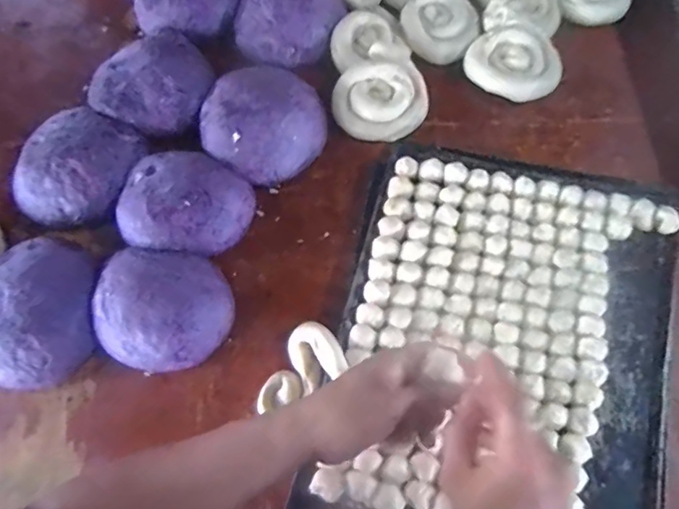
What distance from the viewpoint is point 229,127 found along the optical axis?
0.617 m

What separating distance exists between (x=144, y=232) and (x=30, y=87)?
43.3 cm

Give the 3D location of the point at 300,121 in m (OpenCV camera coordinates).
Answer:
(-0.050, -0.167, 0.627)

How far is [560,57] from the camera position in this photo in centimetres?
66.1

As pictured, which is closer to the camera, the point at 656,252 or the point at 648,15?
the point at 656,252

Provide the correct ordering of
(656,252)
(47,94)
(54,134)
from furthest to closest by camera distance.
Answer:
1. (47,94)
2. (54,134)
3. (656,252)

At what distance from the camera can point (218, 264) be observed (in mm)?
603

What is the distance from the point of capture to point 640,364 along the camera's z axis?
509 millimetres

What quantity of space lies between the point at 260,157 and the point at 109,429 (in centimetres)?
36.0

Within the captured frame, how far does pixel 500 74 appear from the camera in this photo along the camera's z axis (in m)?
0.656

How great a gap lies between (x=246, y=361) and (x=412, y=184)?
0.283 metres

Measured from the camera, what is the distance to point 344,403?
35.7 centimetres

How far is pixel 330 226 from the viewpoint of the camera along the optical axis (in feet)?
2.030

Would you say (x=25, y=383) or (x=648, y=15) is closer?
(x=25, y=383)

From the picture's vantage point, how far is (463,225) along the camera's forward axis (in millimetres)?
560

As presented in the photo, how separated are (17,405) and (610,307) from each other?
2.207 feet

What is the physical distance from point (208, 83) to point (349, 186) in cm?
25.8

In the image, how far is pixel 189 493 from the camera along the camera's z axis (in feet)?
1.173

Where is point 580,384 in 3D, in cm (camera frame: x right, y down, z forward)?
(23.7, 12.7, 48.8)

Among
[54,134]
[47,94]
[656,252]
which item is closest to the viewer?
[656,252]

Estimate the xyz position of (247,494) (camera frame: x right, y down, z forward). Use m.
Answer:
(-0.067, 0.176, 0.364)

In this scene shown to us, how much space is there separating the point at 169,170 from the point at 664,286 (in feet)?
1.873

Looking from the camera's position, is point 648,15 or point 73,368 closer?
point 73,368
